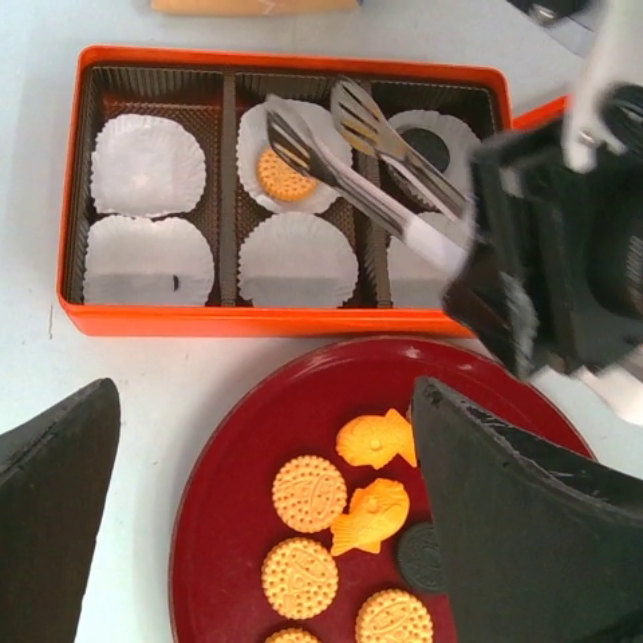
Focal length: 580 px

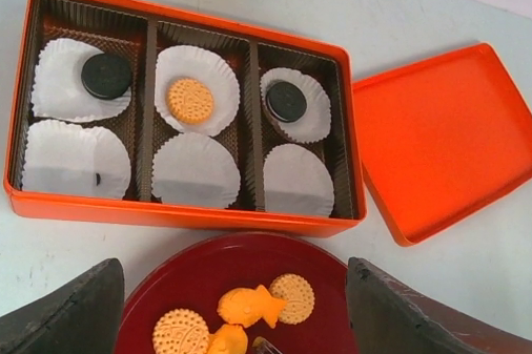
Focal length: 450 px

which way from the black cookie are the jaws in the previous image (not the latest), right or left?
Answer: left
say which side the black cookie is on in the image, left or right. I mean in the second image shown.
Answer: left
